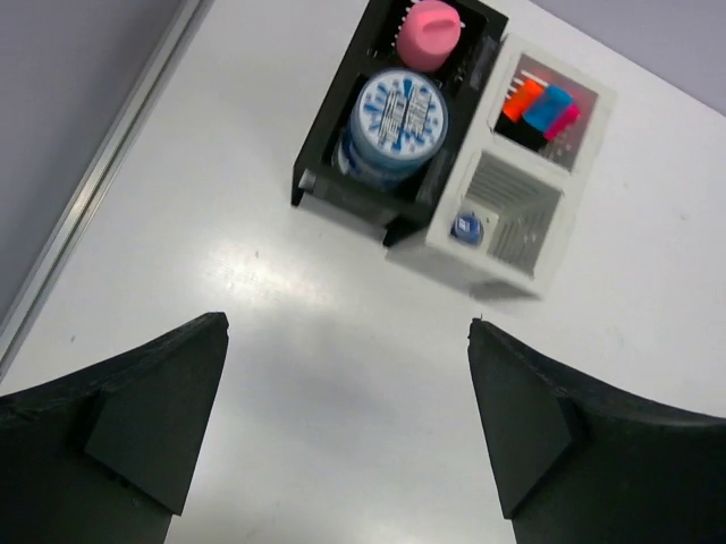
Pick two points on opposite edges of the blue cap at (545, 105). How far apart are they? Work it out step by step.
Actual span ~ 2.3 cm
Opposite edges: (537, 98), (558, 117)
Span in pixels = sqrt((558 - 537)**2 + (117 - 98)**2) = 28 px
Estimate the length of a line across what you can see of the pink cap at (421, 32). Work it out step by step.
Actual span ~ 3.9 cm
Opposite edges: (404, 23), (452, 48)
Span in pixels = sqrt((452 - 404)**2 + (48 - 23)**2) = 54 px
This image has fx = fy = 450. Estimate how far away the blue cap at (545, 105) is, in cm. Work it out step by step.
Depth = focal length * actual span / span in pixels = 450 * 2.3 / 28 = 37.0 cm
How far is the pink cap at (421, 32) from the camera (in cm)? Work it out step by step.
Depth = focal length * actual span / span in pixels = 450 * 3.9 / 54 = 32.5 cm
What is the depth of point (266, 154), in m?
0.443
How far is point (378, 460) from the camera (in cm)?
43.9
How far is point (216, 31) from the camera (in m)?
0.445
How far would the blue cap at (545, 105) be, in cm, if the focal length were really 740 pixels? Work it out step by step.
Depth = focal length * actual span / span in pixels = 740 * 2.3 / 28 = 60.8 cm
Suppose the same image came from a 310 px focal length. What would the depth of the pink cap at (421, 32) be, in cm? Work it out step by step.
Depth = focal length * actual span / span in pixels = 310 * 3.9 / 54 = 22.4 cm
